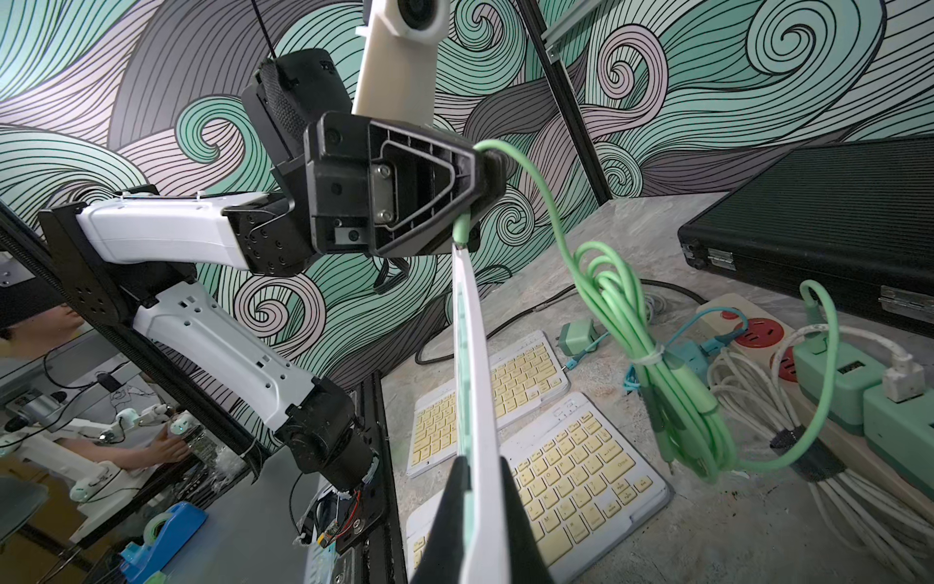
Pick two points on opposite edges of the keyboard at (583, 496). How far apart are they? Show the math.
Actual span ~ 14.1 cm
Endpoints: (528, 424), (618, 542)
Span in the image = sqrt((618 - 528)**2 + (542 - 424)**2) = 148 px
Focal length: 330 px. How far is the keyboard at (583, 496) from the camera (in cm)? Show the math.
Distance from the camera = focal length * actual span / span in the image = 330 * 14.1 / 148 = 31.4 cm
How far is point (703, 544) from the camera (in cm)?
23.0
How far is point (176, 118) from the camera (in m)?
0.53
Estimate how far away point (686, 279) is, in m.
0.46
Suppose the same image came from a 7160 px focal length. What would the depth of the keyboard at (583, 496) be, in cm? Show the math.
Distance from the camera = focal length * actual span / span in the image = 7160 * 14.1 / 148 = 682.1 cm
